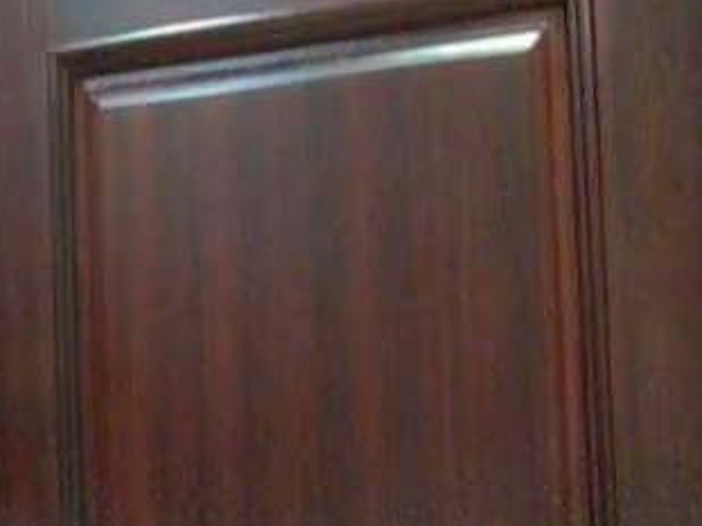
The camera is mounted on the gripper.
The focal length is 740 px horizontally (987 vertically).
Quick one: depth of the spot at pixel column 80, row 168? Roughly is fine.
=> around 25 inches
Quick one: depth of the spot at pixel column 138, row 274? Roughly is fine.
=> around 24 inches
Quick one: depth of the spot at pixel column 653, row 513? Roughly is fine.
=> around 23 inches
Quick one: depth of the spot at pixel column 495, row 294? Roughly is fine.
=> around 23 inches
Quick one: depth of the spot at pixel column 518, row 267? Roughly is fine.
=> around 23 inches
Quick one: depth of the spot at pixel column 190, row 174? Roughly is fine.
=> around 24 inches
